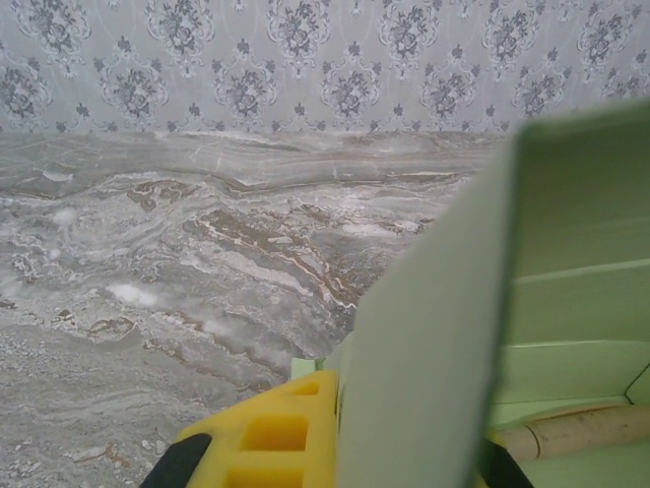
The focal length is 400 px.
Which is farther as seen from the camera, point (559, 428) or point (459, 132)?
point (459, 132)

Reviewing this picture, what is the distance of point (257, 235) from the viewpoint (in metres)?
0.28

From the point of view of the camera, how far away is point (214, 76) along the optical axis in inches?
16.45

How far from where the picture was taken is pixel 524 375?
0.16m

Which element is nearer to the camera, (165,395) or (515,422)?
(515,422)

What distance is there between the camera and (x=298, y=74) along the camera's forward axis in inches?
16.88

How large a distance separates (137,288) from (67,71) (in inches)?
11.87

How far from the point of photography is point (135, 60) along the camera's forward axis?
398 millimetres

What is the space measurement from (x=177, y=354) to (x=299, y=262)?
9.2 cm

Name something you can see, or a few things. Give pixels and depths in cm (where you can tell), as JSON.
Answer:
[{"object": "card panel", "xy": [447, 355]}, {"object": "thin tan stick", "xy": [579, 428], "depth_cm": 15.2}]

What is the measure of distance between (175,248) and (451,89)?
36.3 centimetres

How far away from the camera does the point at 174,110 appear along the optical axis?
0.43m

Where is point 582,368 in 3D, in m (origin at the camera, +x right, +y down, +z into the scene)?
(0.101, 0.050, 0.158)

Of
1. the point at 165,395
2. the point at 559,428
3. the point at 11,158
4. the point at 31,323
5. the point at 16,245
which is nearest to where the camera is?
the point at 559,428

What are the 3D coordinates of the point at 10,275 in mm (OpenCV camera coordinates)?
(-189, 18, 233)

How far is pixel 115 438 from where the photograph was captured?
6.26 inches

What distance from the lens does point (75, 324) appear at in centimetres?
20.6

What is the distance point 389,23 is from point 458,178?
185mm
